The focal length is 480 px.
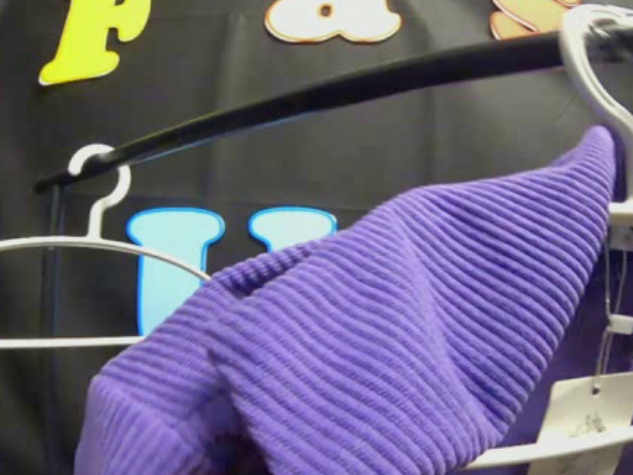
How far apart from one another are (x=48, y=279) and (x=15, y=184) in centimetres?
45.8

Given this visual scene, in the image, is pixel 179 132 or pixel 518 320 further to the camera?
pixel 179 132

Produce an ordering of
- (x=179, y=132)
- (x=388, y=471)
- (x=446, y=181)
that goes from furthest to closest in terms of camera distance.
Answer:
(x=446, y=181) > (x=179, y=132) > (x=388, y=471)

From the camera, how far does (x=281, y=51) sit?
738 mm

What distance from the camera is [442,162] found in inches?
26.84

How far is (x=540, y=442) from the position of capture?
138mm

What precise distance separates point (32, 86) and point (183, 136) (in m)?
0.733

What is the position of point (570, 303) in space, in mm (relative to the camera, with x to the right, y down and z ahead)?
(61, 16, 98)

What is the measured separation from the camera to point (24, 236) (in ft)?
2.362

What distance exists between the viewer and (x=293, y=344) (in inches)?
3.41

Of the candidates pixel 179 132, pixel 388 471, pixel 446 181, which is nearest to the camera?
pixel 388 471

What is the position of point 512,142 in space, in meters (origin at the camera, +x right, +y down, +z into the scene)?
(0.309, -0.169, 0.674)

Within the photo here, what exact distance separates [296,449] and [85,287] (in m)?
0.732

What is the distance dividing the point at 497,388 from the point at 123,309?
2.290 ft

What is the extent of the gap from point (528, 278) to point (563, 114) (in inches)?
28.36

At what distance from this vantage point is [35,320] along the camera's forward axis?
0.707 metres

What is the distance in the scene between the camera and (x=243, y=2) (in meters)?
0.769

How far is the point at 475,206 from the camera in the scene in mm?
110

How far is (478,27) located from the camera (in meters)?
0.719

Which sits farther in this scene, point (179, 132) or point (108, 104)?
point (108, 104)

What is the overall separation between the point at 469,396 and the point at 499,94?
0.722 meters

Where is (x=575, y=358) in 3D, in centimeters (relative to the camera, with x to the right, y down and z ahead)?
(9.3, 4.6, 14.2)

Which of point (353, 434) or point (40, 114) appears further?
point (40, 114)
